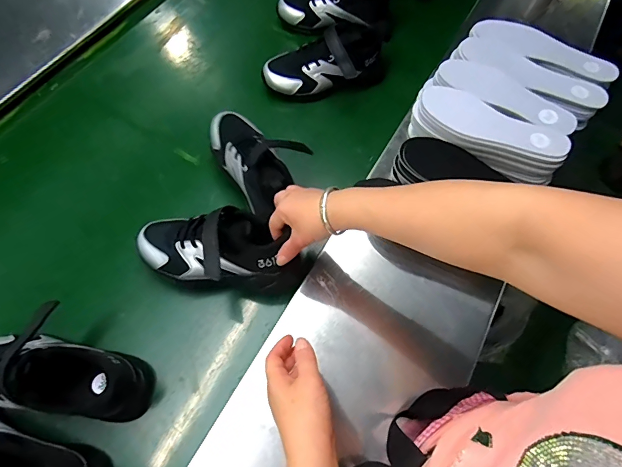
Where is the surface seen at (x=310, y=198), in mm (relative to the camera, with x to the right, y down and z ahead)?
(-1, -39, 439)

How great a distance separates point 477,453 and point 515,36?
2.238 feet

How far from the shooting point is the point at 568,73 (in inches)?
25.95

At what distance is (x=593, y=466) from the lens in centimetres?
17.7

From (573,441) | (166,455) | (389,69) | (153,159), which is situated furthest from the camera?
(389,69)

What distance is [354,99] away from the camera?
704 millimetres

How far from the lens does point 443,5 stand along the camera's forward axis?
0.910 meters

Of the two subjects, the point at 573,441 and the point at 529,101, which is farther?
the point at 529,101

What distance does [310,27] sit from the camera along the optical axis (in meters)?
0.762

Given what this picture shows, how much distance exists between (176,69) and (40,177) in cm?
29.2

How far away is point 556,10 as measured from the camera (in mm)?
913

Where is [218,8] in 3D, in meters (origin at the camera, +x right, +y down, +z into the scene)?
(-0.186, -0.454, 0.797)

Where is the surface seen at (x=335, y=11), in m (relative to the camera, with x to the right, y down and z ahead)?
(0.046, -0.408, 0.728)

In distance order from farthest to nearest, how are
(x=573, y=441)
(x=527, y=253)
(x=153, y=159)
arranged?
1. (x=153, y=159)
2. (x=527, y=253)
3. (x=573, y=441)

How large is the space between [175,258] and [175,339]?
10.8 cm

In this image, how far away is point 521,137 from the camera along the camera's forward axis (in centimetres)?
55.5

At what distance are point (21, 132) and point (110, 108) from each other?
0.464 ft

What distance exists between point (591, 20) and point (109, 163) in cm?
103.7

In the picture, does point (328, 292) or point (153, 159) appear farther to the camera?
point (153, 159)

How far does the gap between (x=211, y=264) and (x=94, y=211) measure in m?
0.258

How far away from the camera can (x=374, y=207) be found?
1.229 ft

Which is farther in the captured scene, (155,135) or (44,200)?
(155,135)

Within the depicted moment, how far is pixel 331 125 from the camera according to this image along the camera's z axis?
664mm
